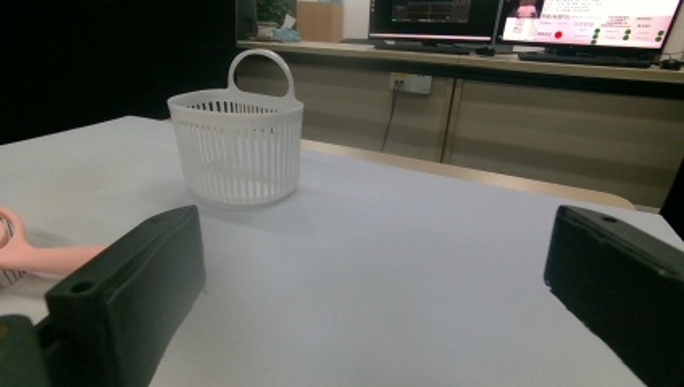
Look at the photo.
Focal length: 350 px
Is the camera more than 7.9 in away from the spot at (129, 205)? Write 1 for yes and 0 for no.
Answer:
1
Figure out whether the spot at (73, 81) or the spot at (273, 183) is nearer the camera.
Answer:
spot at (273, 183)
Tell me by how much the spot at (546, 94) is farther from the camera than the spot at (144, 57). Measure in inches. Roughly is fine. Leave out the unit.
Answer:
10
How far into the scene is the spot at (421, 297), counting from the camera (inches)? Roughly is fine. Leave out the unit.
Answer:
10
